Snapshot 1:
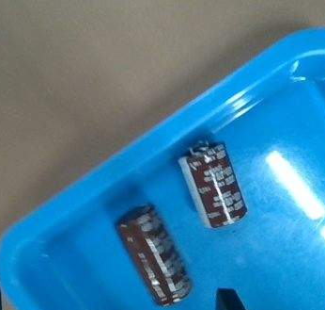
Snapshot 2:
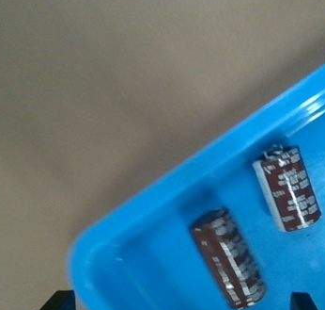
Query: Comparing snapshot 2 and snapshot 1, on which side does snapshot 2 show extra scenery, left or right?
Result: left
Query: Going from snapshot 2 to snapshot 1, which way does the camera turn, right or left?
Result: right
